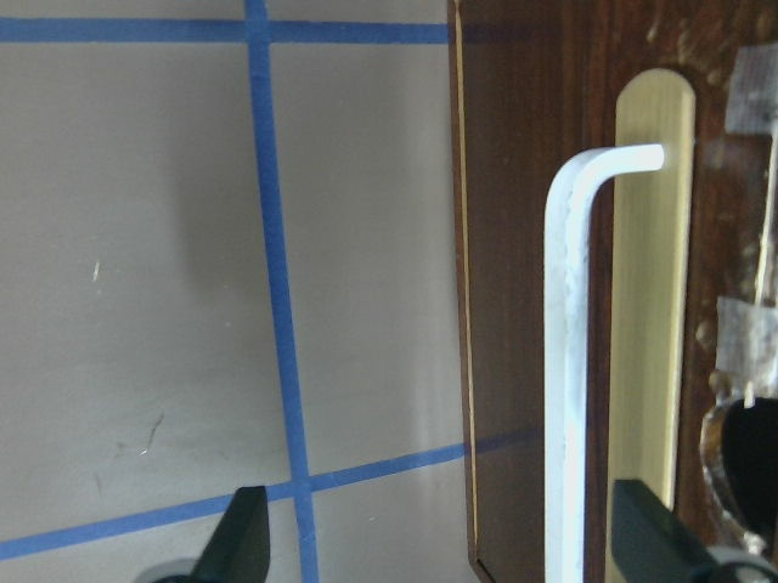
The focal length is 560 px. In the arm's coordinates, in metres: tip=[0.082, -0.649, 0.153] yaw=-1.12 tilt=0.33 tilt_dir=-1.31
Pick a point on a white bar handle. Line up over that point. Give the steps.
White bar handle: at (563, 366)
Where the gripper would land: (324, 352)
Gap right in the picture: about 0.045 m
Gap up in the picture: about 0.031 m (measured parallel to the ground, though from here the point appears below the landing spot)
Picture right, in the arm's axes = (cos(yaw), sin(yaw)) = (cos(-1.12), sin(-1.12)) = (0.436, -0.900)
Picture up, in the arm's axes = (-sin(yaw), cos(yaw)) = (0.900, 0.436)
Move = gap right * picture right + gap up * picture up = 0.045 * (0.436, -0.900) + 0.031 * (0.900, 0.436) = (0.048, -0.027) m
Target = tip + move = (0.082, -0.649) + (0.048, -0.027) = (0.130, -0.676) m
Length of the move = sqrt(0.048^2 + (-0.027)^2) = 0.055 m
Already lined up (within 0.02 m)? 0.055 >= 0.02, so no
